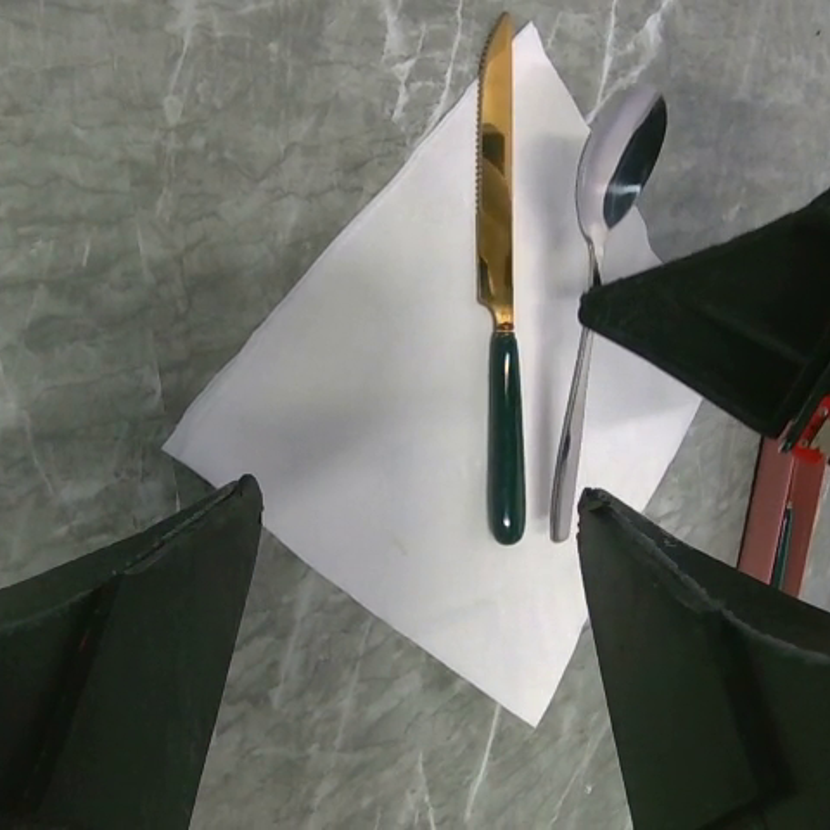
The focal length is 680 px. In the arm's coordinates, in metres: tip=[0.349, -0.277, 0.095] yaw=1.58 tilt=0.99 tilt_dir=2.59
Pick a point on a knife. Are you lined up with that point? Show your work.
Knife: at (493, 108)
Going straight down, the gripper lands at: (263, 454)
Gap right in the picture ~ 0.085 m
Gap up in the picture ~ 0.121 m
Picture right, in the arm's axes = (cos(yaw), sin(yaw)) = (cos(1.58), sin(1.58)) = (-0.009, 1.000)
Picture up, in the arm's axes = (-sin(yaw), cos(yaw)) = (-1.000, -0.009)
Move = gap right * picture right + gap up * picture up = 0.085 * (-0.009, 1.000) + 0.121 * (-1.000, -0.009) = (-0.122, 0.084) m
New position = tip + move = (0.349, -0.277) + (-0.122, 0.084) = (0.227, -0.193) m
Length of the move = sqrt((-0.122)**2 + 0.084**2) = 0.148 m
Lined up (within 0.02 m)? 0.148 >= 0.02, so no
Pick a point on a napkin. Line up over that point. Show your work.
Napkin: at (351, 402)
Going straight down, the gripper lands at: (263, 454)
Gap right in the picture ~ 0.031 m
Gap up in the picture ~ 0.016 m
Picture right, in the arm's axes = (cos(yaw), sin(yaw)) = (cos(1.58), sin(1.58)) = (-0.009, 1.000)
Picture up, in the arm's axes = (-sin(yaw), cos(yaw)) = (-1.000, -0.009)
Move = gap right * picture right + gap up * picture up = 0.031 * (-0.009, 1.000) + 0.016 * (-1.000, -0.009) = (-0.016, 0.031) m
New position = tip + move = (0.349, -0.277) + (-0.016, 0.031) = (0.333, -0.246) m
Length of the move = sqrt((-0.016)**2 + 0.031**2) = 0.035 m
Already lined up (within 0.02 m)? 0.035 >= 0.02, so no
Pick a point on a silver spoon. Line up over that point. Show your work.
Silver spoon: at (621, 151)
Going straight down, the gripper lands at: (263, 454)
Gap right in the picture ~ 0.114 m
Gap up in the picture ~ 0.104 m
Picture right, in the arm's axes = (cos(yaw), sin(yaw)) = (cos(1.58), sin(1.58)) = (-0.009, 1.000)
Picture up, in the arm's axes = (-sin(yaw), cos(yaw)) = (-1.000, -0.009)
Move = gap right * picture right + gap up * picture up = 0.114 * (-0.009, 1.000) + 0.104 * (-1.000, -0.009) = (-0.105, 0.113) m
New position = tip + move = (0.349, -0.277) + (-0.105, 0.113) = (0.244, -0.164) m
Length of the move = sqrt((-0.105)**2 + 0.113**2) = 0.154 m
Already lined up (within 0.02 m)? 0.154 >= 0.02, so no
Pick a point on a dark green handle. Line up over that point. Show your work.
Dark green handle: at (505, 398)
Going straight down, the gripper lands at: (263, 454)
Gap right in the picture ~ 0.093 m
Gap up in the picture ~ 0.016 m
Picture right, in the arm's axes = (cos(yaw), sin(yaw)) = (cos(1.58), sin(1.58)) = (-0.009, 1.000)
Picture up, in the arm's axes = (-sin(yaw), cos(yaw)) = (-1.000, -0.009)
Move = gap right * picture right + gap up * picture up = 0.093 * (-0.009, 1.000) + 0.016 * (-1.000, -0.009) = (-0.017, 0.093) m
New position = tip + move = (0.349, -0.277) + (-0.017, 0.093) = (0.332, -0.184) m
Length of the move = sqrt((-0.017)**2 + 0.093**2) = 0.095 m
Already lined up (within 0.02 m)? 0.095 >= 0.02, so no
